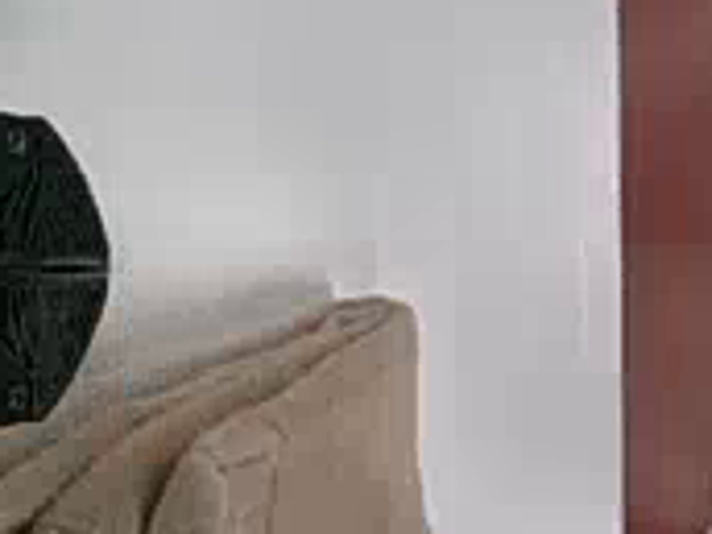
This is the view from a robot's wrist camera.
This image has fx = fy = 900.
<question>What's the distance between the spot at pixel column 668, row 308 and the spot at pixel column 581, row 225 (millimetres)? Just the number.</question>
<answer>2610</answer>
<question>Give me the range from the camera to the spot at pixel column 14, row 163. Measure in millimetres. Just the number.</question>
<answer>159</answer>
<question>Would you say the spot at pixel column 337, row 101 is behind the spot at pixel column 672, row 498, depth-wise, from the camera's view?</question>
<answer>nope</answer>
